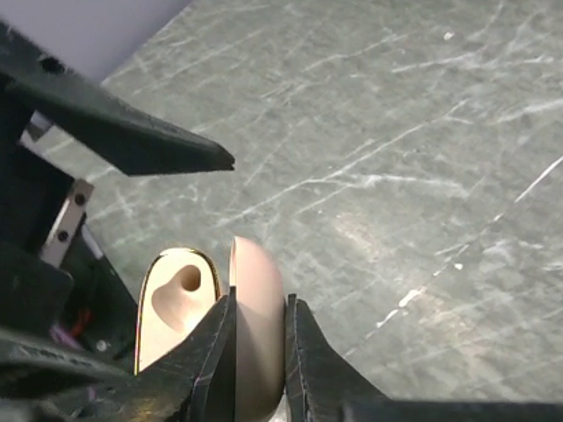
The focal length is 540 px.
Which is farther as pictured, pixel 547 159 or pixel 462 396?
pixel 547 159

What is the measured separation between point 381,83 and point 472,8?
12.5 cm

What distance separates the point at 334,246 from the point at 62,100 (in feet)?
1.103

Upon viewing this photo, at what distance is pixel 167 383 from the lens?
0.278 feet

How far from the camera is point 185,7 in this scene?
2.563 feet

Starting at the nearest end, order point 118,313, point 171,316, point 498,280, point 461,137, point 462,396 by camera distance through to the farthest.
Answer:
1. point 171,316
2. point 462,396
3. point 498,280
4. point 461,137
5. point 118,313

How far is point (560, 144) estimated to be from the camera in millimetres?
481

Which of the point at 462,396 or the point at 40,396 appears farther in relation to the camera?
the point at 462,396

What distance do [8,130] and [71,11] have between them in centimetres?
53.7

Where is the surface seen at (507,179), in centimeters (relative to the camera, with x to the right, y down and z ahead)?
(20.3, -2.8, 48.3)

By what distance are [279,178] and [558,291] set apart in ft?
0.929

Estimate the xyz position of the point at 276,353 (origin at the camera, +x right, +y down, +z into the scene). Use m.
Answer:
(-0.001, 0.036, 0.133)

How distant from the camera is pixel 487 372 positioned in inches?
16.44

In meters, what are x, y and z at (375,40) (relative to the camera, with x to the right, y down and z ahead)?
(0.104, -0.189, 0.606)

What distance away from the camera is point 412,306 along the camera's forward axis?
461 mm

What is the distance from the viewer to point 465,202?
1.597ft

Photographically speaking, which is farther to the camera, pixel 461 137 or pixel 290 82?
pixel 290 82

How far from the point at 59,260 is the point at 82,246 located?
1.213 ft

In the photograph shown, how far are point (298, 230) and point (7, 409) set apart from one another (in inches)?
19.70

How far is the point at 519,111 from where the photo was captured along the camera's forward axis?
509mm

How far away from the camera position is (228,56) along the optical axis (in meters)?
0.675

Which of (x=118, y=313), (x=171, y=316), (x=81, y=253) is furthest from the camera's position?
(x=81, y=253)

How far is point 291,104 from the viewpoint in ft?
1.989
